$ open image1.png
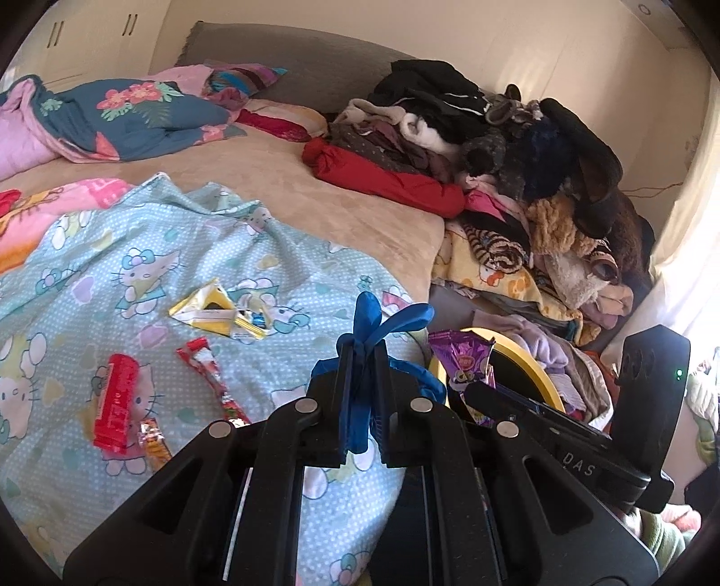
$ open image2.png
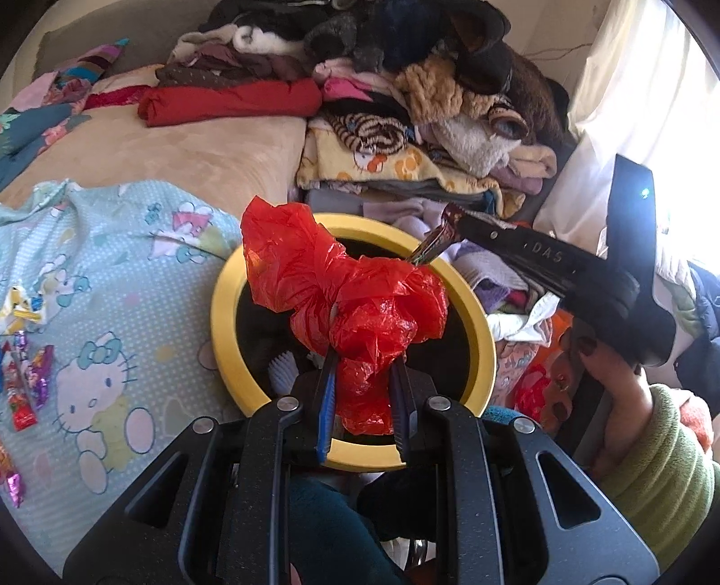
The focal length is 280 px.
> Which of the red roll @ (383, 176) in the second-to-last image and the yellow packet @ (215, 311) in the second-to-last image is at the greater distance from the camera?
The red roll
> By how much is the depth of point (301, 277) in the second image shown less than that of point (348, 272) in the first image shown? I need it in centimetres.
28.6 cm
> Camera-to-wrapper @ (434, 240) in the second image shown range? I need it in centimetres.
Approximately 21.7 cm
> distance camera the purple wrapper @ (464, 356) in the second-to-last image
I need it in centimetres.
Approximately 17.9 cm
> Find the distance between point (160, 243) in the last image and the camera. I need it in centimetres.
Approximately 23.8 cm
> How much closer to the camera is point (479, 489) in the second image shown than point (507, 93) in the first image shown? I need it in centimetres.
98.4 cm
